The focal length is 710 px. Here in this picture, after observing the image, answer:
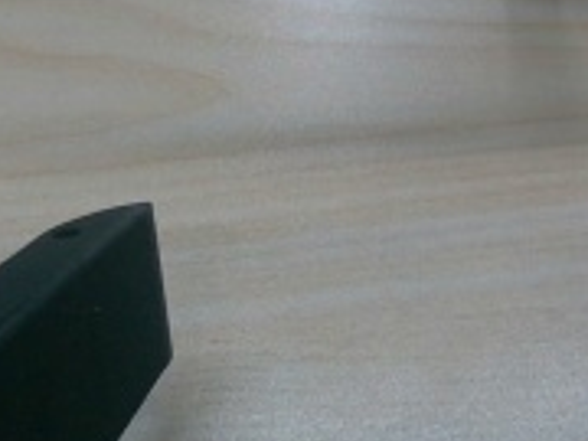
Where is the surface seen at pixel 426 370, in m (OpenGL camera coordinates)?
(0.018, -0.021, -0.098)

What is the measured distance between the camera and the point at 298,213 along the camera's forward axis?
0.114 m

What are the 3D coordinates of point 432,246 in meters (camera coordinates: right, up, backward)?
(0.022, -0.004, -0.109)

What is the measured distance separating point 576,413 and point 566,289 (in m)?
0.019

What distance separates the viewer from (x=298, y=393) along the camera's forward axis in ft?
0.322

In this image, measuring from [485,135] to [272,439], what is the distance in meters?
0.061

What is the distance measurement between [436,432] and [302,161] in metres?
0.049

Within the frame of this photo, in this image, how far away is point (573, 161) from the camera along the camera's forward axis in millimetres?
116

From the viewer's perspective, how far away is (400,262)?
10.8cm

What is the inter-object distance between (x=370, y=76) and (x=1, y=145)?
61 mm

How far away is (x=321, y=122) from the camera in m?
0.124

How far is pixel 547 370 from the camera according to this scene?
0.317 ft

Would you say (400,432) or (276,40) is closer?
(400,432)

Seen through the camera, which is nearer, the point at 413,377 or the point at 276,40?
the point at 413,377

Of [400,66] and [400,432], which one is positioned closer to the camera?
[400,432]

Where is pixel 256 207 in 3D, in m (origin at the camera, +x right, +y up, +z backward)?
(-0.005, 0.002, -0.115)

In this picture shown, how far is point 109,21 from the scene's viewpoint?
0.139m

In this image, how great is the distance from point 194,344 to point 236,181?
0.091ft

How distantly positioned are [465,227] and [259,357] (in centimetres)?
3.7

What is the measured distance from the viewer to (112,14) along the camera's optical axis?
14.0cm

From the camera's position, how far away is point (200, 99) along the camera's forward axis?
12.8cm
